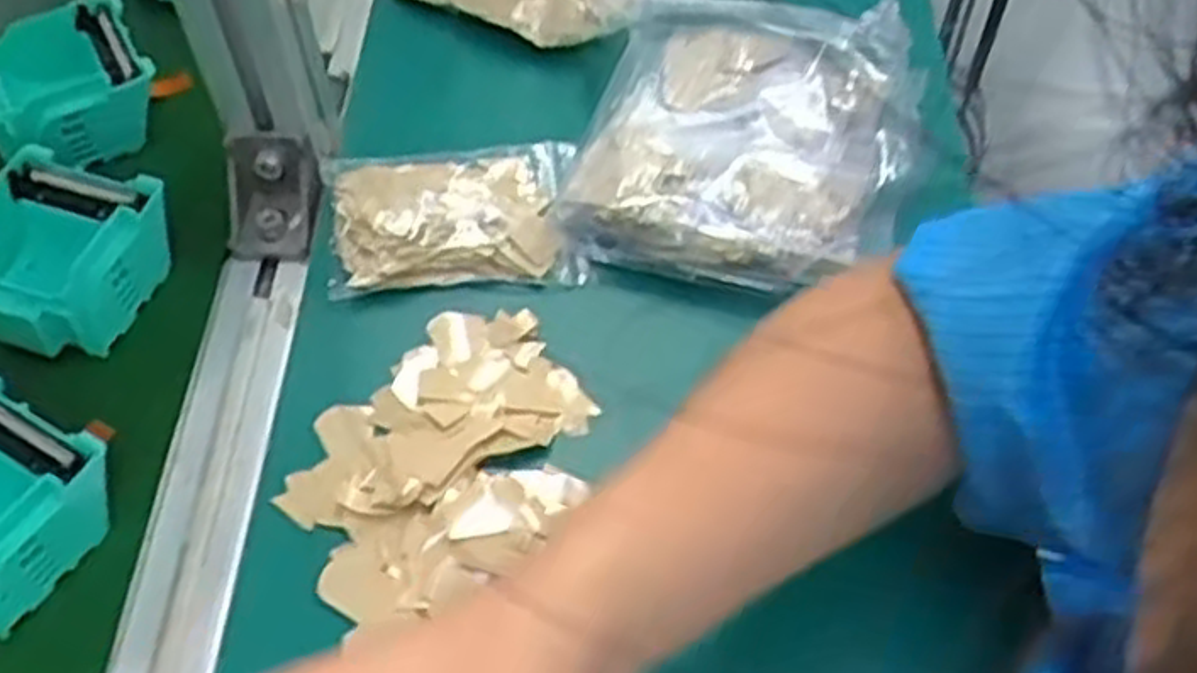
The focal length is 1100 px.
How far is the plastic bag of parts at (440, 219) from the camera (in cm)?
49.6
